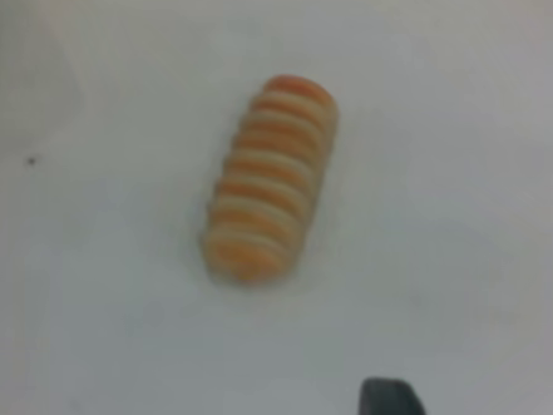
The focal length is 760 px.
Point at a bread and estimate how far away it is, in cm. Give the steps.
Location: (272, 178)
Edges: (237, 282), (305, 77)
Apparent span = √((305 - 237)² + (282 - 77)²) = 216 px
Actual span ≈ 14.2 cm
Depth = focal length × actual span / apparent span = 760 × 14.2 / 216 = 50.0 cm
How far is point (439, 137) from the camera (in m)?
0.52
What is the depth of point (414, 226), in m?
0.49
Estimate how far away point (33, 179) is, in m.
0.52
